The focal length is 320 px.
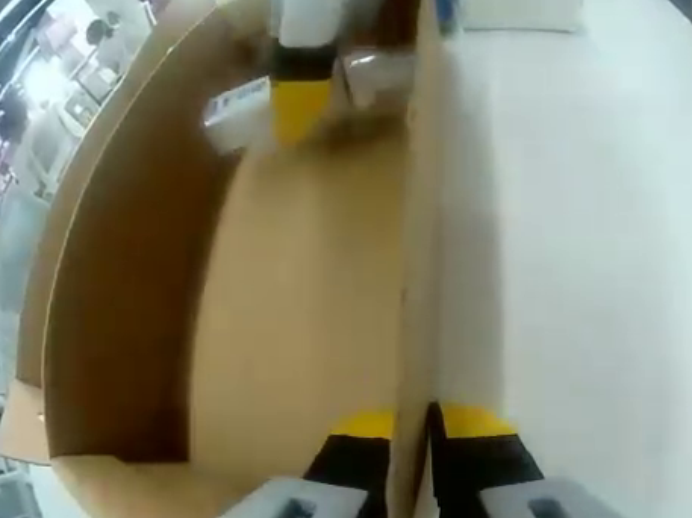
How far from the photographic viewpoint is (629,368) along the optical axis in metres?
0.092

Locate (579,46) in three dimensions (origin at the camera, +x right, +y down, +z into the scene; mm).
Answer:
(170, -174, 160)

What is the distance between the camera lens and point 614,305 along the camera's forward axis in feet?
0.343

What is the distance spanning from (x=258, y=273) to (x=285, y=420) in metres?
0.079

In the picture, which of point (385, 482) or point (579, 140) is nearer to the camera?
point (385, 482)

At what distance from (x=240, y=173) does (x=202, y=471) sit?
19.0 cm

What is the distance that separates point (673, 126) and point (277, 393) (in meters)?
0.292

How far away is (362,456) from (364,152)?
0.154 meters

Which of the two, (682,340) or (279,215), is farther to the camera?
(279,215)

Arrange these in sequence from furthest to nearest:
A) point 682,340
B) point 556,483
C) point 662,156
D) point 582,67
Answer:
point 582,67
point 662,156
point 682,340
point 556,483

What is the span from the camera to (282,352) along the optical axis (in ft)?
0.503

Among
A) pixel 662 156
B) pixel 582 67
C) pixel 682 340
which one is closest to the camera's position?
pixel 682 340

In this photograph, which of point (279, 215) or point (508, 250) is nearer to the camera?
point (508, 250)

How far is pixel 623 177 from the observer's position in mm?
120

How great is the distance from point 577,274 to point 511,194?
52 mm

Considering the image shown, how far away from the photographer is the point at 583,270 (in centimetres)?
11.6

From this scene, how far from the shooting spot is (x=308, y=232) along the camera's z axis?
0.563 ft

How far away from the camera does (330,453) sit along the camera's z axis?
7.7cm

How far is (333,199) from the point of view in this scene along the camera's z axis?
0.173m

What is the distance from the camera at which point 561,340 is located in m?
0.111

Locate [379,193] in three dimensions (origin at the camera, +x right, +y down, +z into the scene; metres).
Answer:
(0.017, -0.034, 0.164)

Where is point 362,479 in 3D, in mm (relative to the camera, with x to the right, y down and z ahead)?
(1, 53, 65)

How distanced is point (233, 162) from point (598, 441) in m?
0.268
